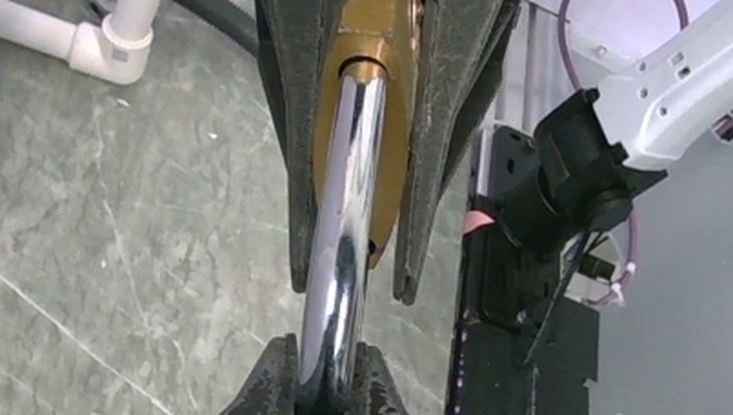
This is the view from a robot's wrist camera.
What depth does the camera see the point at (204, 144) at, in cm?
57.6 cm from the camera.
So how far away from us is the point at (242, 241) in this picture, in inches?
Roughly 21.6 in.
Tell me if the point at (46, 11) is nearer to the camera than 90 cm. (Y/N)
Y
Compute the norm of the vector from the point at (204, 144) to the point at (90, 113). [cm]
It's about 8.1 cm.
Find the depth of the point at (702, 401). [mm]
658 mm or so.
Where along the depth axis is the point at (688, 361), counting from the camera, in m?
The point at (688, 361) sits about 0.676 m away.
